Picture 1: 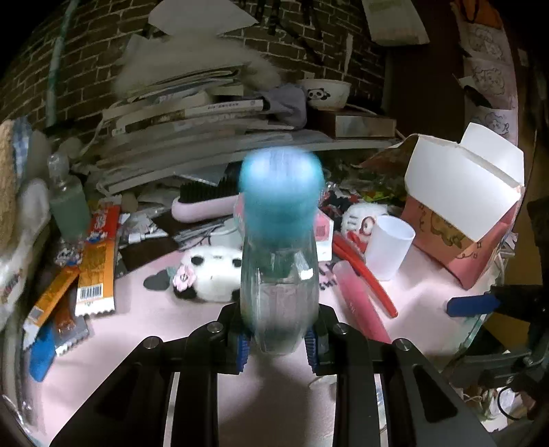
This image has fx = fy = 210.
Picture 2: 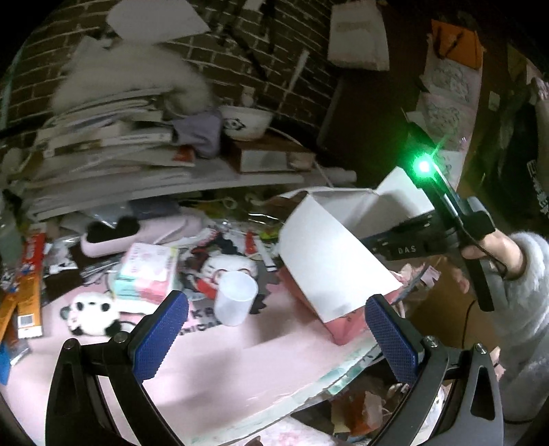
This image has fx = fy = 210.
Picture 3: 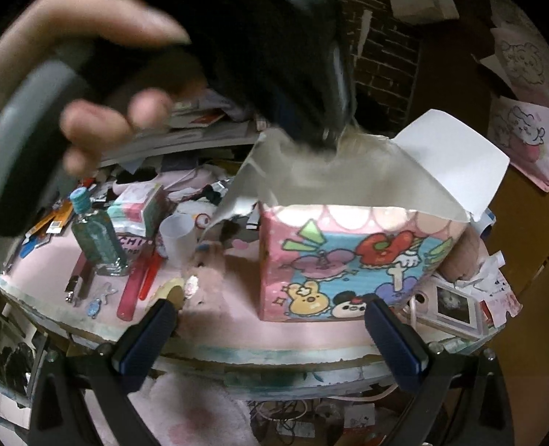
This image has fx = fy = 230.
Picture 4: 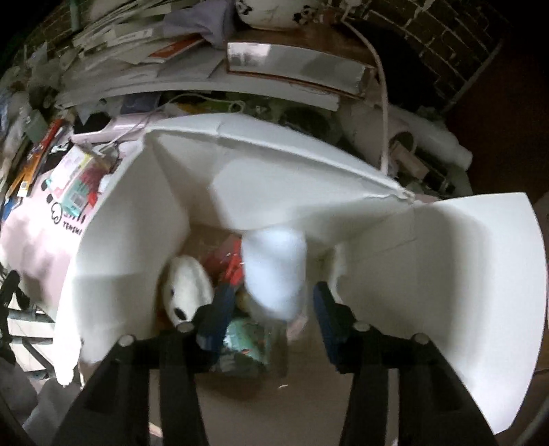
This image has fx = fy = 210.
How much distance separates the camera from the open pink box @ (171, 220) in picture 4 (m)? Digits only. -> 0.148
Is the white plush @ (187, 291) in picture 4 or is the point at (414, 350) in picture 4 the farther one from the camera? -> white plush @ (187, 291) in picture 4
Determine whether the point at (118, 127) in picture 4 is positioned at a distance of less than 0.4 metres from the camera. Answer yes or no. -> Yes.
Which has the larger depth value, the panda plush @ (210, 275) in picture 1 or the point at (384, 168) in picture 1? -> point at (384, 168) in picture 1
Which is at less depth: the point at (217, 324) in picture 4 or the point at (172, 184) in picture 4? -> point at (217, 324) in picture 4
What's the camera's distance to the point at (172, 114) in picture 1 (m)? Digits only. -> 0.267
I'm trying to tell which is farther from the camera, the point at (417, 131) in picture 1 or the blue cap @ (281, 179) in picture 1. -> point at (417, 131) in picture 1
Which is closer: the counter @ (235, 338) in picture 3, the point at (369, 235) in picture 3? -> point at (369, 235) in picture 3
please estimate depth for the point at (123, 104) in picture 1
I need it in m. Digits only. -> 0.237
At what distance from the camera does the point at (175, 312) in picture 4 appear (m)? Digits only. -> 0.138
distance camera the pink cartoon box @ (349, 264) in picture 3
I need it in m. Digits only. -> 0.150
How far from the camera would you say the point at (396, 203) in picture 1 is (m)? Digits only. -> 0.331
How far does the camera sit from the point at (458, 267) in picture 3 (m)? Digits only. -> 0.224
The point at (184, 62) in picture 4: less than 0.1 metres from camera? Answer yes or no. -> No.
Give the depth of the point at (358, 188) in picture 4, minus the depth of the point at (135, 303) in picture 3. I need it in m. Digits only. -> -0.099
